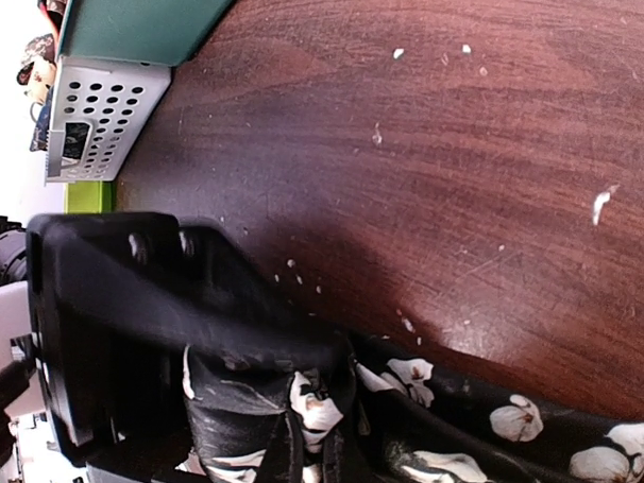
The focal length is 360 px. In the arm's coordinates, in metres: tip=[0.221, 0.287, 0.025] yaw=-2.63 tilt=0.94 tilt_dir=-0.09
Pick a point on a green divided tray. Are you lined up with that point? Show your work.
Green divided tray: pixel (156, 22)
Spot straight below the gripper: (356, 408)
Error right in the image ≈ -0.093 m
Error up in the image ≈ 0.173 m
Image right, in the arm's axes = (cos(yaw), sin(yaw)) = (cos(-2.63), sin(-2.63)) = (-0.872, -0.490)
Image up, in the arm's axes = (-sin(yaw), cos(yaw)) = (0.490, -0.872)
Move = error right × image right + error up × image up = -0.093 × (-0.872, -0.490) + 0.173 × (0.490, -0.872) = (0.166, -0.105) m
Target = tip + move = (0.221, 0.287) + (0.166, -0.105) = (0.387, 0.182) m
Distance to move = √(0.166² + (-0.105)²) = 0.196 m
Lined up (within 0.02 m)? 0.196 ≥ 0.02, so no
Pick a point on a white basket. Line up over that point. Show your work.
White basket: pixel (111, 97)
Spot straight below the gripper: (356, 408)
Error right in the image ≈ -0.179 m
Error up in the image ≈ 0.163 m
Image right, in the arm's axes = (cos(yaw), sin(yaw)) = (cos(-2.63), sin(-2.63)) = (-0.872, -0.490)
Image up, in the arm's axes = (-sin(yaw), cos(yaw)) = (0.490, -0.872)
Move = error right × image right + error up × image up = -0.179 × (-0.872, -0.490) + 0.163 × (0.490, -0.872) = (0.236, -0.054) m
Target = tip + move = (0.221, 0.287) + (0.236, -0.054) = (0.457, 0.233) m
Distance to move = √(0.236² + (-0.054)²) = 0.242 m
Lined up before the move (within 0.02 m)? 0.242 ≥ 0.02, so no
